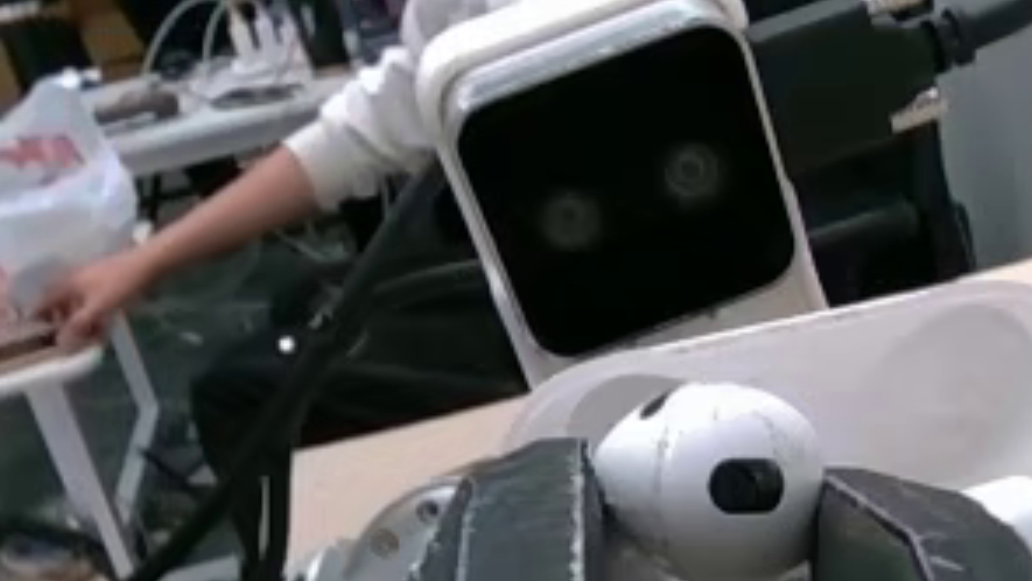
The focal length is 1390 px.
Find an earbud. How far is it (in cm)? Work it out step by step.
Position in the image: (711, 460)
Endpoints: (635, 537), (813, 433)
Size in the image = √((813 − 635)² + (537 − 433)²) = 206 px
Physical size ≈ 1.5 cm
Depth = focal length × physical size / size in the image = 1390 × 1.5 / 206 = 10.1 cm
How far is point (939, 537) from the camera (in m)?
0.081
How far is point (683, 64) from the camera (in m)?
0.178
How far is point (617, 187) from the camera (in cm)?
18.4
